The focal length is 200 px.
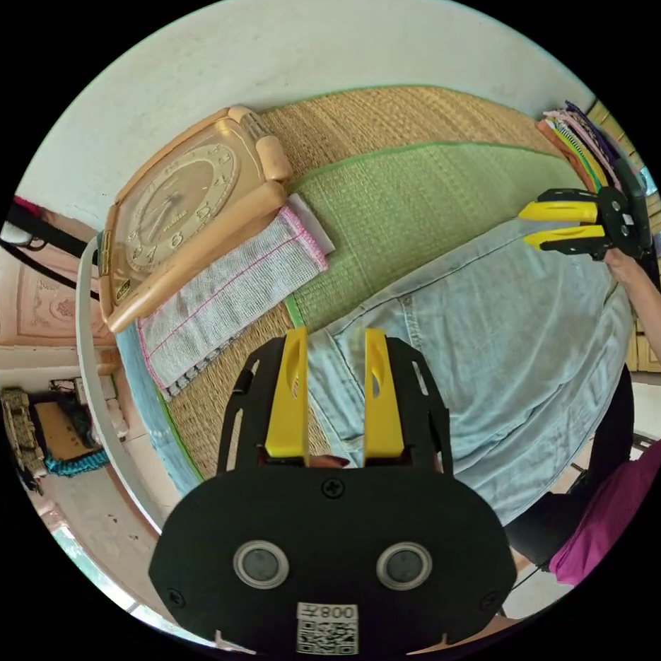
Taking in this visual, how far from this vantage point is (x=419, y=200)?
1.016 feet

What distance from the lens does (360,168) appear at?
32.1 cm

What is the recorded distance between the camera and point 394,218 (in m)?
0.311

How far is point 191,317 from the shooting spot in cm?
30.5

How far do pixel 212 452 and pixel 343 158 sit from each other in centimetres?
66.2

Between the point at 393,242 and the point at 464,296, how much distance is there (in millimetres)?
153

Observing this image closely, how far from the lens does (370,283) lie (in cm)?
31.0

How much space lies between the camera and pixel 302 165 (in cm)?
33.2

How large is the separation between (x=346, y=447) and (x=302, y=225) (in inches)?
14.07

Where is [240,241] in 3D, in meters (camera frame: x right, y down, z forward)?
(-0.154, -0.154, 0.303)

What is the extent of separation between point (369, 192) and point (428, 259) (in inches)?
6.55

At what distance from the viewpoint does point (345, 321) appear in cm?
26.0

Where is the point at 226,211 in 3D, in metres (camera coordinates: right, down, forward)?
(-0.148, -0.171, 0.233)

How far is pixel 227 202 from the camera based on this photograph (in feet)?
0.926

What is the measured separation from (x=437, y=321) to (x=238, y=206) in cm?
34.0

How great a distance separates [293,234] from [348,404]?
27.4 cm

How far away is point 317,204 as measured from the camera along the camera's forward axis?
0.323 meters

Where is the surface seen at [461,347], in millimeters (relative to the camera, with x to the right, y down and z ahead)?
(220, 27, 291)
